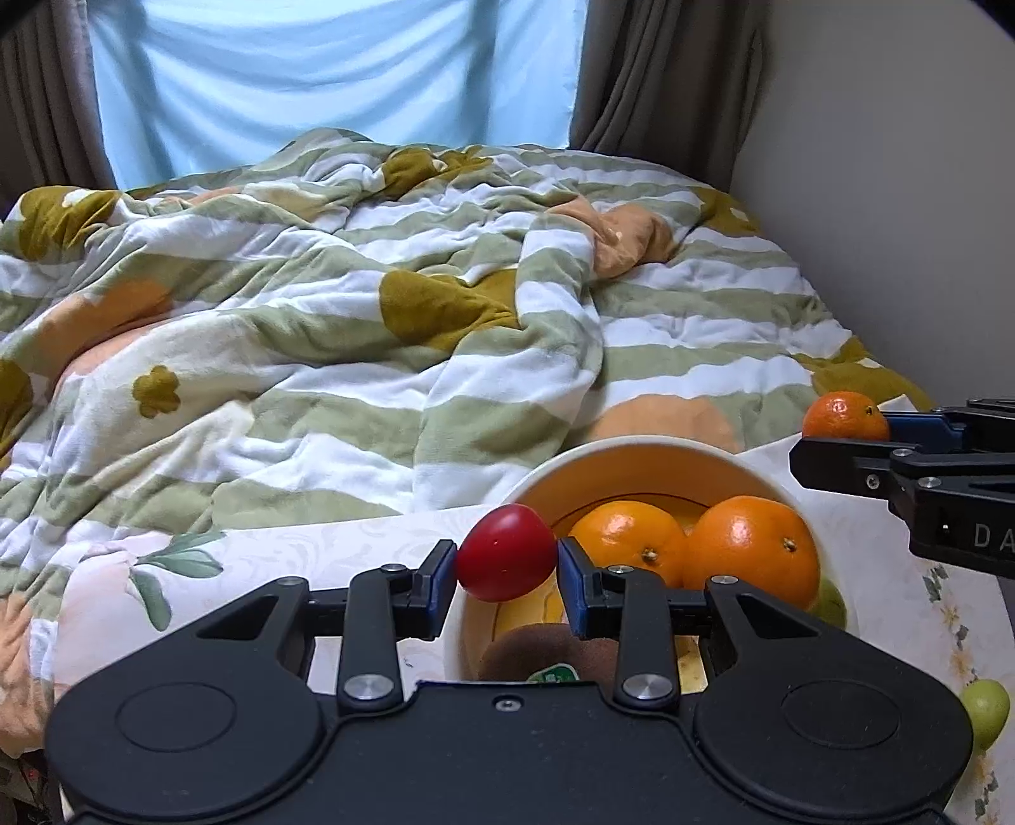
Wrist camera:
What would you say the width of the small red tomato is, in centimetres? Digits only. 3.2
Between the small red tomato and the bowl, which is at greater depth? bowl
